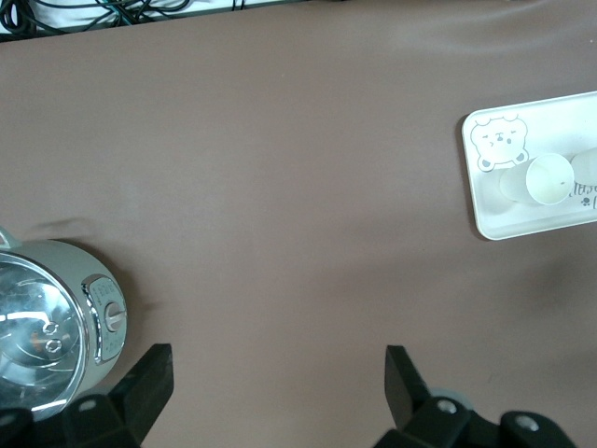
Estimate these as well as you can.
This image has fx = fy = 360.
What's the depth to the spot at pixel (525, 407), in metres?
Its depth is about 0.630 m.

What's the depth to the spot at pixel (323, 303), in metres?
Its depth is about 0.603 m.

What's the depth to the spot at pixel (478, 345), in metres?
Its depth is about 0.622 m.

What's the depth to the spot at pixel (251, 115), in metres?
Its depth is about 0.588 m.

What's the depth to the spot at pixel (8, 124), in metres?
Its depth is about 0.564 m.

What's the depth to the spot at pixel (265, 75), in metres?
Its depth is about 0.588 m.

